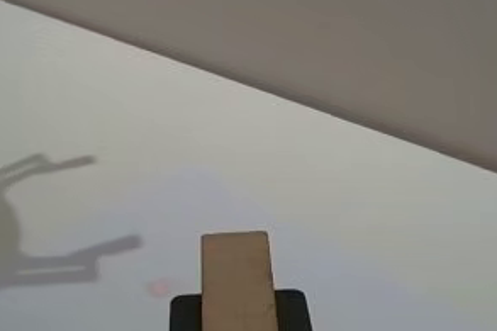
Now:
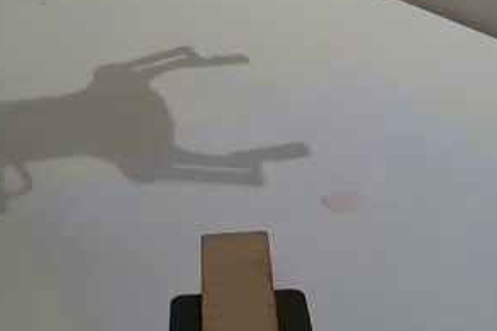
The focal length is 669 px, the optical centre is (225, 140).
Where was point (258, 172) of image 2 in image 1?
[93, 268]
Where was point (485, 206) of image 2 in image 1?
[292, 276]
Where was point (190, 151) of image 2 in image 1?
[34, 256]
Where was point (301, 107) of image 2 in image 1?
[138, 202]
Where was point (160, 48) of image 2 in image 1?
[15, 158]
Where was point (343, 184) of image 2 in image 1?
[169, 271]
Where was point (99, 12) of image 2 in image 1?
out of view
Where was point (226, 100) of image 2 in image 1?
[71, 203]
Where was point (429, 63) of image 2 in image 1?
[260, 145]
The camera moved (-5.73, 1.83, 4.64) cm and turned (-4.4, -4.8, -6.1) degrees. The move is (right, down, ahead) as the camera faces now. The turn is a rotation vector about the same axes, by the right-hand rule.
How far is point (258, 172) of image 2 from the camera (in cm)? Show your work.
Same point in image 1: (93, 268)
Lens distortion: small
With the camera's turn undone = (93, 268) rotated by (4.4, 4.8, 6.1) degrees = (142, 203)
Disparity in x = 142 - 258 = -116 px
Pixels from centre = 142 - 225 = -83 px
Depth = (focal length · move right - pixels from centre · move ahead) / disparity = (669 · (-5.73) - (-83) · 4.64) / (-116) = (-3833.37 - (-385.12)) / (-116) = -3448.25 / (-116) = 29.7 cm
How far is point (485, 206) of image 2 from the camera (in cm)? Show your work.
Same point in image 1: (292, 276)
Lens distortion: small
With the camera's turn undone = (292, 276) rotated by (4.4, 4.8, 6.1) degrees = (336, 234)
Disparity in x = 336 - 485 = -149 px
Pixels from centre = 336 - 225 = 111 px
Depth = (focal length · move right - pixels from centre · move ahead) / disparity = (669 · (-5.73) - 111 · 4.64) / (-149) = (-3833.37 - 515.04) / (-149) = -4348.41 / (-149) = 29.2 cm
